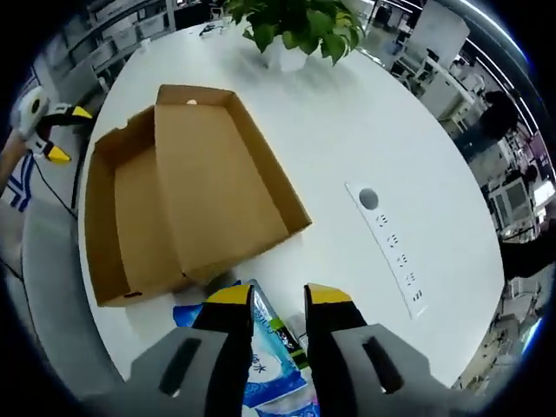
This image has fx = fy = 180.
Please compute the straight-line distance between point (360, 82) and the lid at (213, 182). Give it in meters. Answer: 0.569
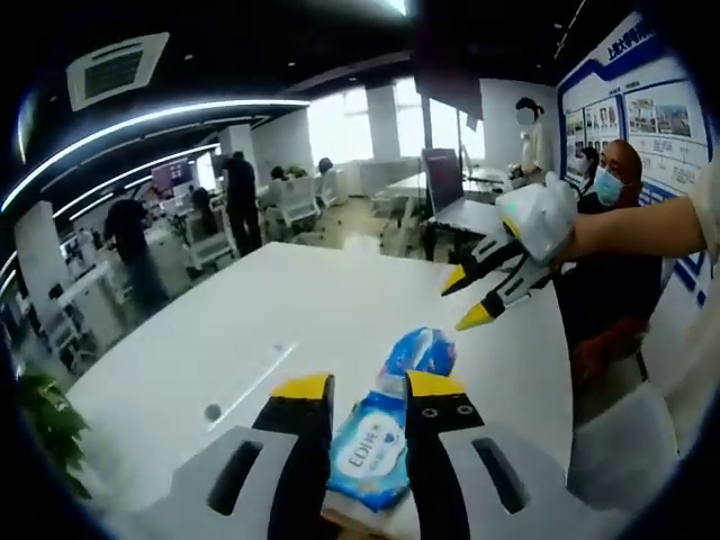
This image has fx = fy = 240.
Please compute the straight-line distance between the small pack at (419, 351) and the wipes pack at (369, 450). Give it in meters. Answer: 0.178
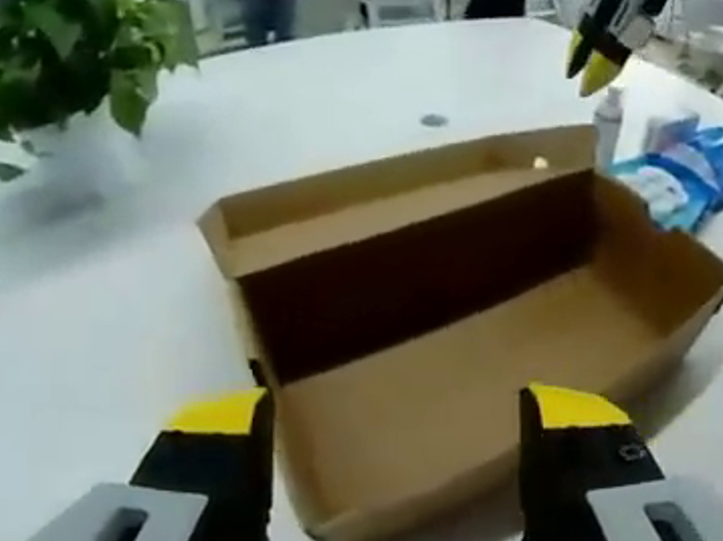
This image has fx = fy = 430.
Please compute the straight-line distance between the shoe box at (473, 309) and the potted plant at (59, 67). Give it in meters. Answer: 0.458
